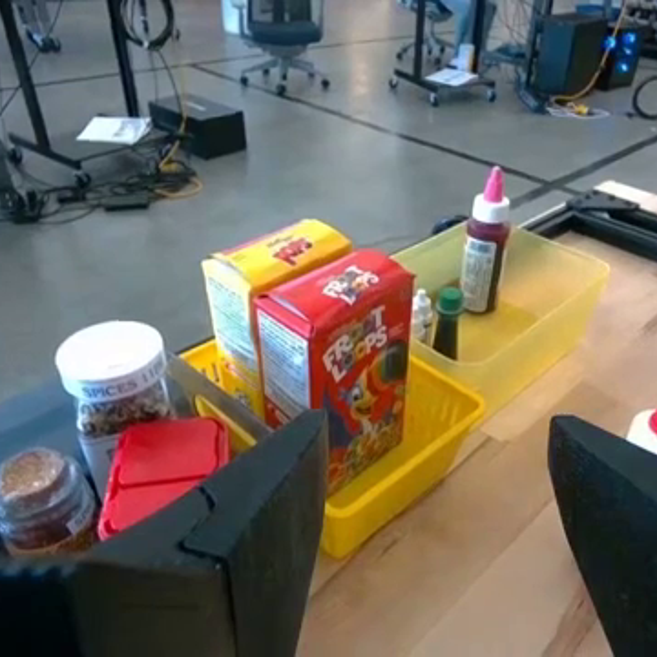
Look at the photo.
**Question:** In the camera's image, would moving the small red-bodied bottle located at x=488, y=225 straight to the left head it toward the spice jar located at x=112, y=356?
**Answer:** yes

**Question:** Which direction should the small red-bodied bottle located at x=488, y=225 be pushed, toward the camera or away from the camera, so it ends up the same distance from the lens as the spice jar?
**Answer:** toward the camera

**Question:** If a tape measure were stretched from the small red-bodied bottle located at x=488, y=225 to the spice jar, which way would it unroll in the image, right or left?
**Answer:** left

**Question:** If we cropped this photo down to only its left half, would the part of the yellow tray located at x=444, y=407 still be in it?
**Answer:** no

**Question:** Would the spice jar lead if the spice jar and the small red-bodied bottle located at x=488, y=225 got reeled in toward the camera together?
**Answer:** yes

